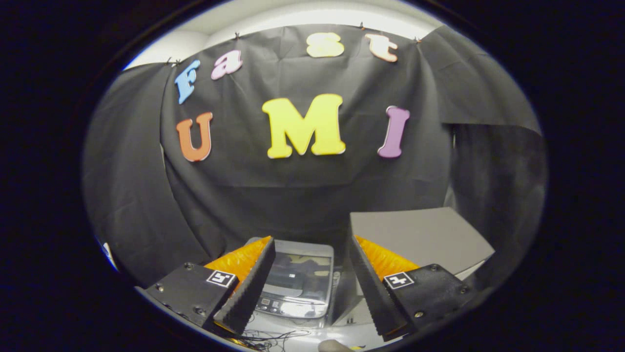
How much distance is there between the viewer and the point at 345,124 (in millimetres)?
659

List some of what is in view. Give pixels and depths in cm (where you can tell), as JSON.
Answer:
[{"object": "control panel", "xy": [285, 308]}, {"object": "black cloth wall", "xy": [302, 190], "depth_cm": 77.1}, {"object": "grey box", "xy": [425, 237], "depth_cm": 28.0}, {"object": "small grey top-loading washing machine", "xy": [299, 281]}]

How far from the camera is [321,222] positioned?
83.7 cm

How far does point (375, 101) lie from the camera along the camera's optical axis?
616mm

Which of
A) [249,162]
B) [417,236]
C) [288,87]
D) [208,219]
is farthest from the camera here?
[208,219]

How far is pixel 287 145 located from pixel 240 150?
0.816 ft

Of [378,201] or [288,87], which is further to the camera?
[378,201]

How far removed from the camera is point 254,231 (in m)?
0.886

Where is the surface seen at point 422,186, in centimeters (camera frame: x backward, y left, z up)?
(-70.1, -56.0, -5.7)

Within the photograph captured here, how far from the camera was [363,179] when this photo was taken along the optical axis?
745 millimetres

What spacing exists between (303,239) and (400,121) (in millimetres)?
930

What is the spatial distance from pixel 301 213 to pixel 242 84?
33.31 inches

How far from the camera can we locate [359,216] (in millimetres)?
420

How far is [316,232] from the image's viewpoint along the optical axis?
2.848ft

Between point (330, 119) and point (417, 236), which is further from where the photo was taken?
point (330, 119)

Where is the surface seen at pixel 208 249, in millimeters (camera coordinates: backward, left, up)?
(-886, 856, -656)

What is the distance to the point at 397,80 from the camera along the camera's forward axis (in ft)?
1.850

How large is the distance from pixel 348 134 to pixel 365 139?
84 mm
